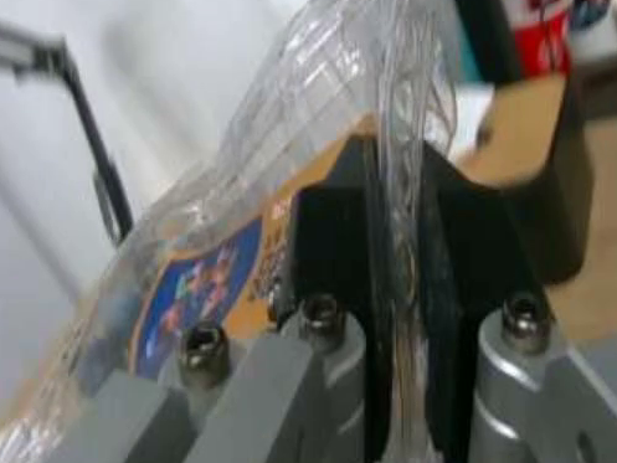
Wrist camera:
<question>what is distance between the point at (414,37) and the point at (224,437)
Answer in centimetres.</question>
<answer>It's about 9.8 cm.</answer>
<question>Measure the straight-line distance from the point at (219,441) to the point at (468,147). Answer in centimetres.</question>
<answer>Somewhere around 39.6 cm.</answer>
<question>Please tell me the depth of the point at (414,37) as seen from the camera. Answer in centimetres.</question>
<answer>Looks like 14.6 cm.</answer>
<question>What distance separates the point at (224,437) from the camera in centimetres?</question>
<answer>Depth: 7.3 cm.</answer>
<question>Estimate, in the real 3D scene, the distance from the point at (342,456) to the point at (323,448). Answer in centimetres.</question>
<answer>They're about 0.6 cm apart.</answer>
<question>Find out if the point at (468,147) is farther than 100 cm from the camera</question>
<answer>No.</answer>
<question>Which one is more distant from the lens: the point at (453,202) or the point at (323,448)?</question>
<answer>The point at (453,202) is the more distant one.</answer>
